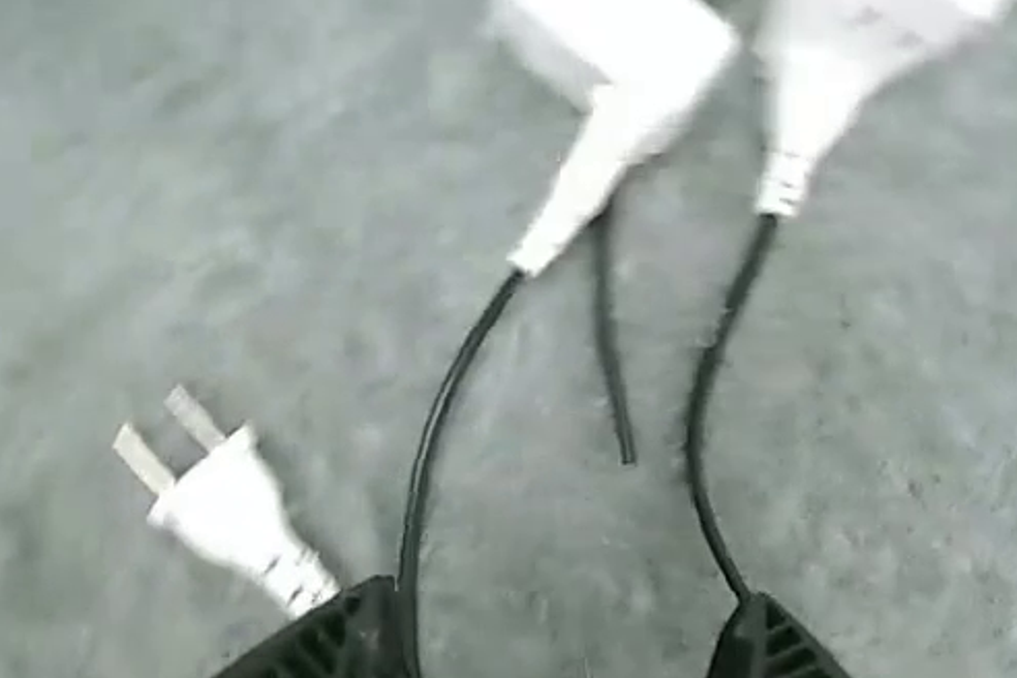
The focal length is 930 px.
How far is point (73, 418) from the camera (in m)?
0.186
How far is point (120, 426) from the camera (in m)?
0.188
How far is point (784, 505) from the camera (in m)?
0.235
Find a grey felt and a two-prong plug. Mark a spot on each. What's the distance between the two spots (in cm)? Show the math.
Grey felt: at (48, 211), depth ~ 18.5 cm
Two-prong plug: at (224, 507), depth ~ 19.0 cm
Difference in the image plane ~ 6.7 cm
Depth difference = 19.0 - 18.5 = 0.5 cm
Straight-line distance = sqrt(difference in the image plane**2 + depth difference**2) = sqrt(6.7**2 + 0.5**2) = 6.7 cm
